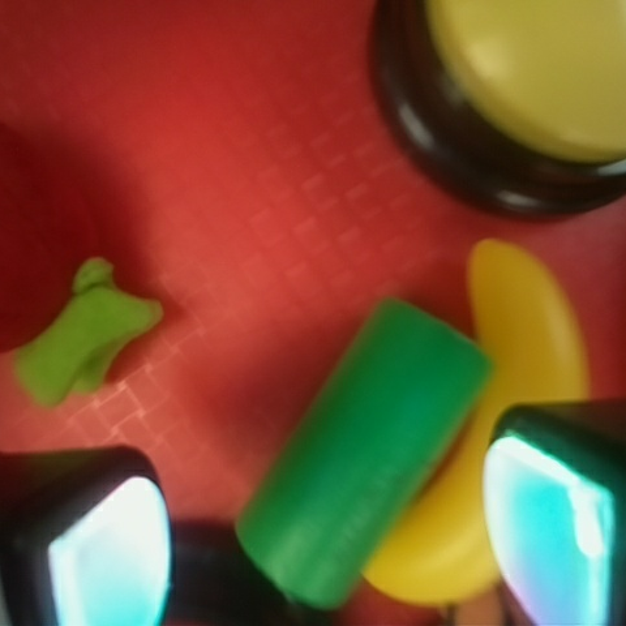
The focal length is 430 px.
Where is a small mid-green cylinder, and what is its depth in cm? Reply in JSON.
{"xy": [364, 450], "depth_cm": 8.6}
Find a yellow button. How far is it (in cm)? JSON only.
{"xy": [569, 72], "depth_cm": 8.2}
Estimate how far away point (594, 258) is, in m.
0.12
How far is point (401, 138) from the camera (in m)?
0.11
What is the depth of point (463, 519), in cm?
9.5
